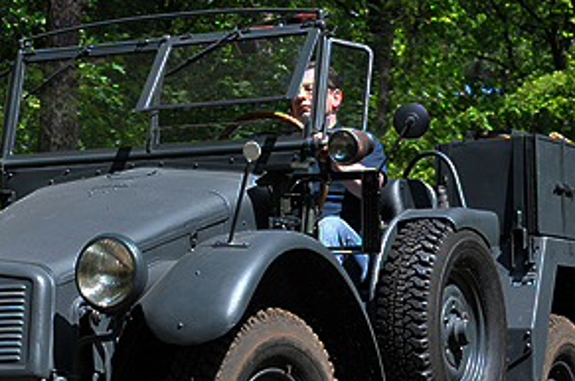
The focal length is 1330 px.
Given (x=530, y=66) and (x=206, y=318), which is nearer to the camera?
(x=206, y=318)

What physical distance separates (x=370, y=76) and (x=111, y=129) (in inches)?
56.0

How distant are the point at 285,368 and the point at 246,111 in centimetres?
172

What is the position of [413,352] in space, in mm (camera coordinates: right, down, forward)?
(598, 766, 6309)

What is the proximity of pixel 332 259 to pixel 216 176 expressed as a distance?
0.95m

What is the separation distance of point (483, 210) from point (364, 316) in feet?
6.07

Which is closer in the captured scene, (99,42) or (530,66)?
(99,42)

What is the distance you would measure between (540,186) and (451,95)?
72.3 ft

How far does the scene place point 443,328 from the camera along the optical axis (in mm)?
6581

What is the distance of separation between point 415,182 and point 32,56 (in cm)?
233

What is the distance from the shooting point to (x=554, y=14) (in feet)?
117

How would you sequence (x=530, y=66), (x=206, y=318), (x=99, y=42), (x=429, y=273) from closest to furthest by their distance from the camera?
(x=206, y=318)
(x=429, y=273)
(x=99, y=42)
(x=530, y=66)

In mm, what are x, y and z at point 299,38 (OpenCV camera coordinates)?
(61, -800, 7091)

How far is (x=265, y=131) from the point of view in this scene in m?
6.90

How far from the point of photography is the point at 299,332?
18.9 feet

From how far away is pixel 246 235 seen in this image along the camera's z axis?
567 centimetres

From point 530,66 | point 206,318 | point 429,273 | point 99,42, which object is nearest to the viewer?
point 206,318

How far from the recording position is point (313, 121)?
22.3 feet

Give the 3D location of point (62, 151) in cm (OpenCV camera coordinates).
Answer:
(-122, -22, 721)

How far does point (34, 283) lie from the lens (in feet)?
17.4

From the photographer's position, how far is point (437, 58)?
29.1m

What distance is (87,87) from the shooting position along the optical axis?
7.40 m

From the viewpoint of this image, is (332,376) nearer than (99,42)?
Yes
